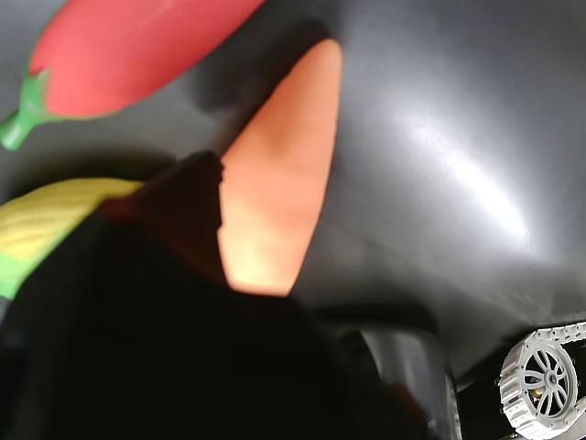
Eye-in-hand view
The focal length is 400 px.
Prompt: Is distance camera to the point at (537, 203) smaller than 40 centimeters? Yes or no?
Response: yes

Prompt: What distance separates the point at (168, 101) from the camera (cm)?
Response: about 13.1 centimeters

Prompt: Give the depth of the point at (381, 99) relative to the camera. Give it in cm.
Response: about 13.4 centimeters

